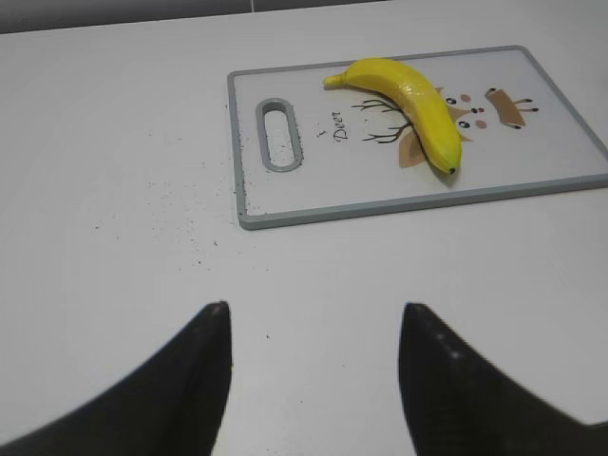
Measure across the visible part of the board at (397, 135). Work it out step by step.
True span ≈ 35.4 cm
Endpoints: (233, 151), (581, 118)
Apparent span = √((581 − 233)² + (151 − 118)²) = 350 px
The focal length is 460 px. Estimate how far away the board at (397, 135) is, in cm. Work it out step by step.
Depth = focal length × true span ÷ apparent span = 460 × 35.4 ÷ 350 = 46.5 cm
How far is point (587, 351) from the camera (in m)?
0.333
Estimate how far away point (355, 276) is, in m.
0.375
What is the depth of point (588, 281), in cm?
36.7
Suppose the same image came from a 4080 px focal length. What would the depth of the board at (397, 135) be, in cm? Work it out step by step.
Depth = focal length × true span ÷ apparent span = 4080 × 35.4 ÷ 350 = 412.7 cm
